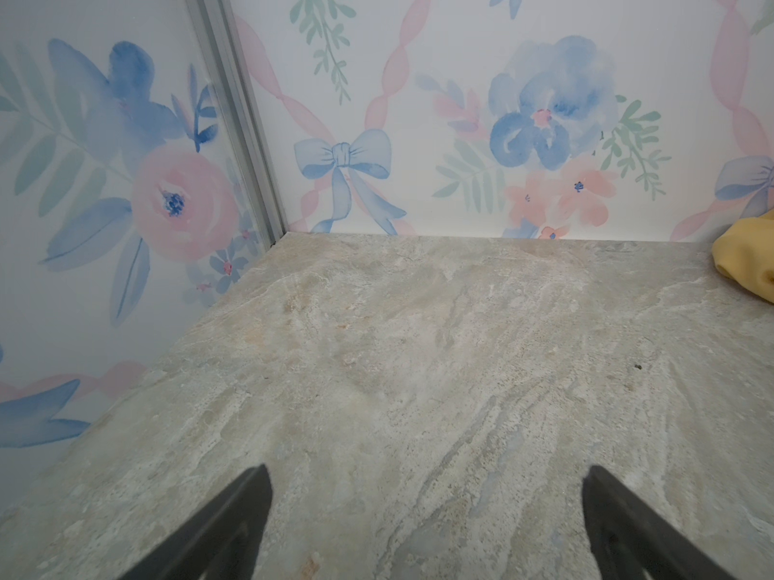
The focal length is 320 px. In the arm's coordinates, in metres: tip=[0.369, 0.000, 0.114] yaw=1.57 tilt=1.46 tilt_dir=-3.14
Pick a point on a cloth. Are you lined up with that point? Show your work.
Cloth: pixel (769, 252)
Spot straight below the gripper: below the image
Error right in the image: about 0.341 m
Error up in the image: about 0.235 m
Image right, in the arm's axes = (cos(yaw), sin(yaw)) = (cos(1.57), sin(1.57)) = (0.001, 1.000)
Image up, in the arm's axes = (-sin(yaw), cos(yaw)) = (-1.000, 0.001)
Move = error right * image right + error up * image up = 0.341 * (0.001, 1.000) + 0.235 * (-1.000, 0.001) = (-0.235, 0.341) m
New position = tip + move = (0.369, 0.000) + (-0.235, 0.341) = (0.134, 0.341) m
Length of the move = sqrt((-0.235)^2 + 0.341^2) = 0.414 m
Lined up (within 0.02 m)? 0.414 >= 0.02, so no
